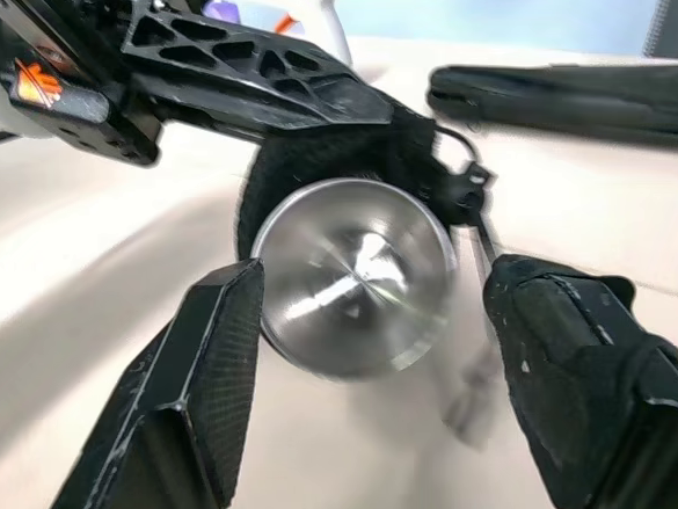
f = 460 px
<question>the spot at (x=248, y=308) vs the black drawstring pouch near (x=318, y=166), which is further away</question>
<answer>the black drawstring pouch near (x=318, y=166)</answer>
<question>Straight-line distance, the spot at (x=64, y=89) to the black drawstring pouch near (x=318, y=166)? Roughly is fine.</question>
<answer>7 cm</answer>
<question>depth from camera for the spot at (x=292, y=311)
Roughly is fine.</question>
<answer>12 cm</answer>
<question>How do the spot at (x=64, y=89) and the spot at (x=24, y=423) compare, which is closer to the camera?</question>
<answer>the spot at (x=64, y=89)</answer>
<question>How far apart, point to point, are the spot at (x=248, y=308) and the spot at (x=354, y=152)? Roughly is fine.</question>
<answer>6 cm</answer>
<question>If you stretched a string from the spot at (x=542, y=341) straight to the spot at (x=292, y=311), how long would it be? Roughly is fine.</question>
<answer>7 cm</answer>
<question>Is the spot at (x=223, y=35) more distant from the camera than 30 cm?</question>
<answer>nope</answer>
